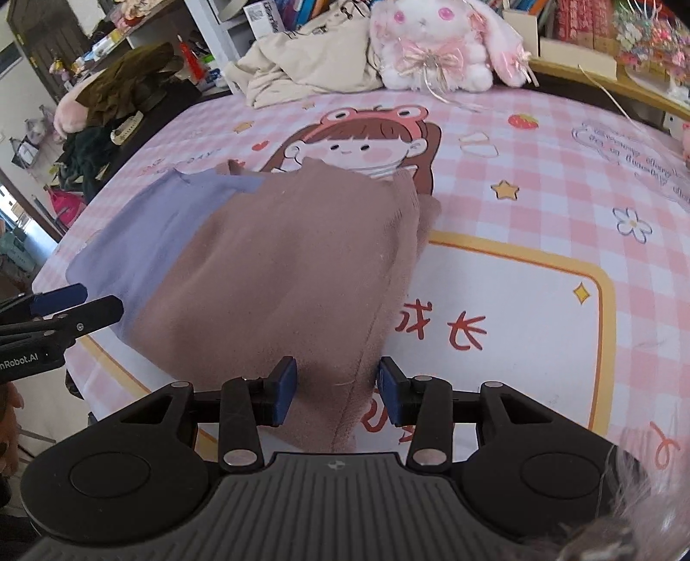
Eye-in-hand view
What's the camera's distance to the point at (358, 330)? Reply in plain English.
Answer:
I'd estimate 0.160 meters.
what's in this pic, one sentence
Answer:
A wrist-view shot of a black gripper at a brown cloth on a pink checked, cartoon-printed table cover, with a plush bunny and books behind.
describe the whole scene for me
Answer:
A black two-jaw gripper is over a table covered with a pink checked cloth that has cartoon drawings on it, with a brown cloth and a bluish-purple one bunched up in front of it. A white and pink plush bunny sits at the back near some books and a cream-colored cloth. Part of another black gripper shows at the left edge.
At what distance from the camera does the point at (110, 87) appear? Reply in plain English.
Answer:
It's about 0.536 meters away.
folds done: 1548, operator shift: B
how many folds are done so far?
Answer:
1548 folds
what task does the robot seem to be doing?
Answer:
handling or folding cloth
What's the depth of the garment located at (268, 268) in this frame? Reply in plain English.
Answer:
Around 0.202 meters.
